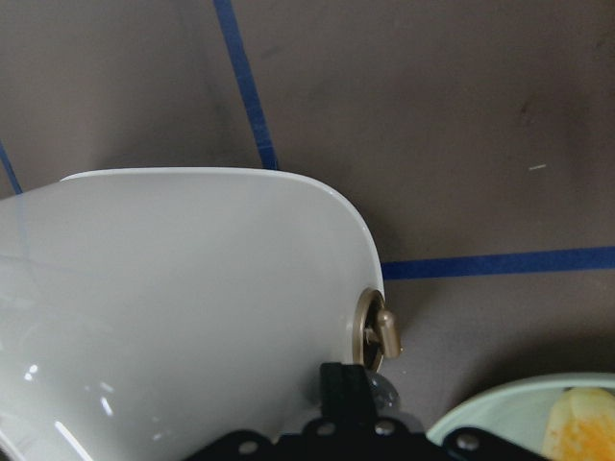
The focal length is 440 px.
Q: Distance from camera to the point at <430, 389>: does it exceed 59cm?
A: no
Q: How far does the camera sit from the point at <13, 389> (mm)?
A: I'd say 105mm.
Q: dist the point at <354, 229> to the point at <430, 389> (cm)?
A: Straight line: 10.6cm.
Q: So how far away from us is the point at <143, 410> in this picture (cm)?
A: It's roughly 11.0cm from the lens.
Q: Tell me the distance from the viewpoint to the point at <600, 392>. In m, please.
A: I'd estimate 0.187m.
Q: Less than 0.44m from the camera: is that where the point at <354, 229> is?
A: yes
